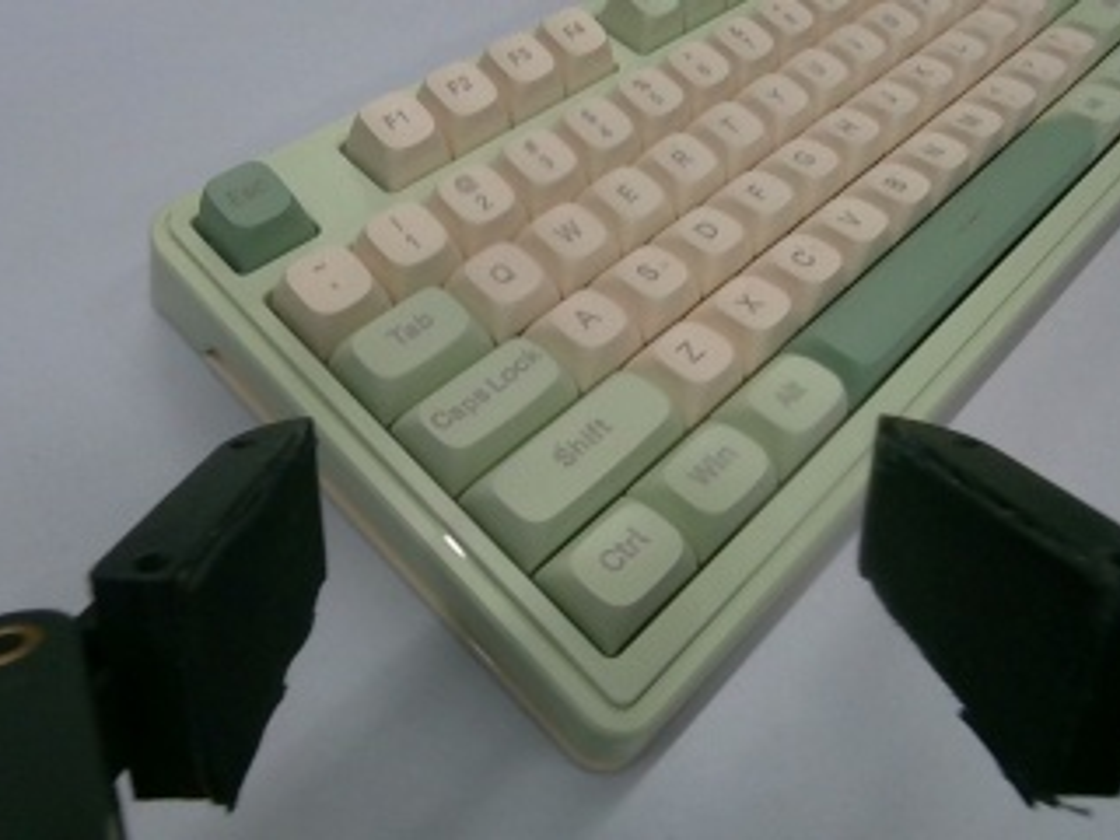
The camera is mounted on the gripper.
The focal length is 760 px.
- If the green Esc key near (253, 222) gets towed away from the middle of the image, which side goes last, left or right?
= right
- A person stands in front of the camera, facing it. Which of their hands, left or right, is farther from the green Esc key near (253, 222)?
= left
